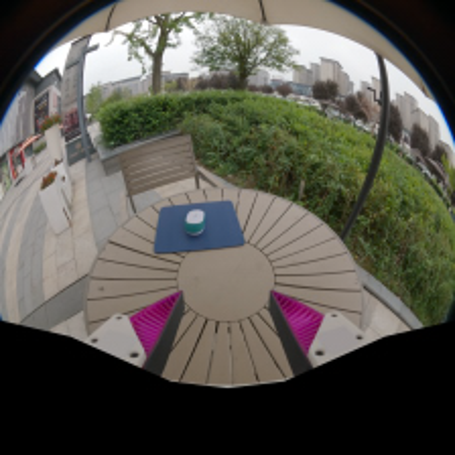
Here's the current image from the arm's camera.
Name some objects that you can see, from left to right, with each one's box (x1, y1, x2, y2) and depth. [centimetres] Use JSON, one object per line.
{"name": "brown wooden chair", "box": [120, 134, 219, 213], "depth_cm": 93.6}
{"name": "blue placemat", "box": [154, 201, 244, 254], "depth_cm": 52.9}
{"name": "teal and white container", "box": [185, 209, 205, 236], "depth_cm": 50.2}

